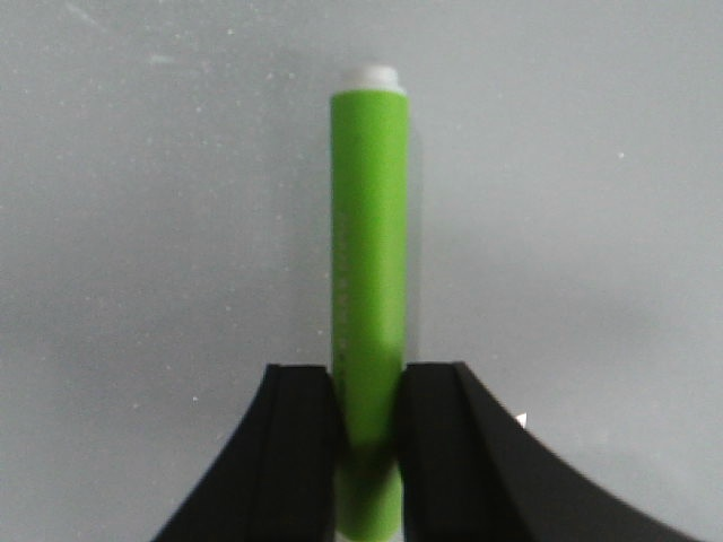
Query: Depth of point (19, 297) from the viewer in centimeters? Tell me briefly.
Result: 13.2 cm, roughly.
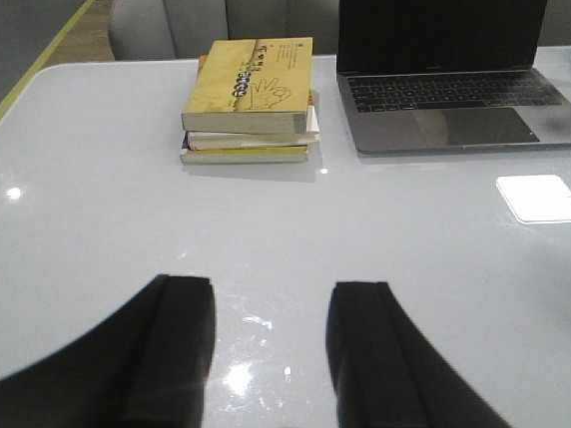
Query: Depth of point (304, 283) from the viewer in centimeters? Tell me briefly.
Result: 44.9 cm, roughly.
